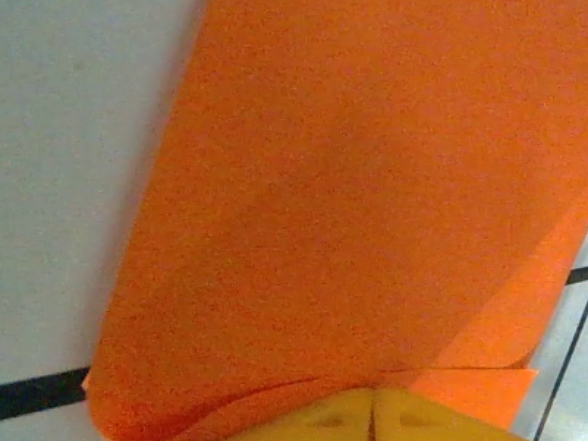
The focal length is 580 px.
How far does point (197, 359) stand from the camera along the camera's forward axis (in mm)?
69

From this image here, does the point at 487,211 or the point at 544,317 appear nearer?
the point at 487,211

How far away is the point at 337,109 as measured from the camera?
2.70 inches

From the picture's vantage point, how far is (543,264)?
111mm

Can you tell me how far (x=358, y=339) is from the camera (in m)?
0.09

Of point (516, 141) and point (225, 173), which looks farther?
point (516, 141)

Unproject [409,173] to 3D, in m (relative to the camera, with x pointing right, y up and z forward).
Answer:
(0.016, 0.007, 0.080)

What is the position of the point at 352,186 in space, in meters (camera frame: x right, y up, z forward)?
(0.008, 0.004, 0.074)

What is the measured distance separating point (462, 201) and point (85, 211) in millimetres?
57

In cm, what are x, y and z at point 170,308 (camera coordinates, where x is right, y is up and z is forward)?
(-1.3, -0.9, 6.4)

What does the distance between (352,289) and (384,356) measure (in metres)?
0.02

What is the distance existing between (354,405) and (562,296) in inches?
2.82

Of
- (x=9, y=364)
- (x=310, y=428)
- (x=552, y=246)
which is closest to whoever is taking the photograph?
(x=9, y=364)

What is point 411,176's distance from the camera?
8.0 cm

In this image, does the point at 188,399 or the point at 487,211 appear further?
the point at 487,211

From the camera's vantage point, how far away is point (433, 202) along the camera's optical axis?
85mm

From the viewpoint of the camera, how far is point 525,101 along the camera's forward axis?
8.9 centimetres

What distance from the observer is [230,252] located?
0.07 meters

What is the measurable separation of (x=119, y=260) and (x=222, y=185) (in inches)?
0.50

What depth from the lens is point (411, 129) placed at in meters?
0.08

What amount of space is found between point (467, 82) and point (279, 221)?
0.03 m

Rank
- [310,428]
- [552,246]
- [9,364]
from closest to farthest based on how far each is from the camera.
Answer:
[9,364], [310,428], [552,246]
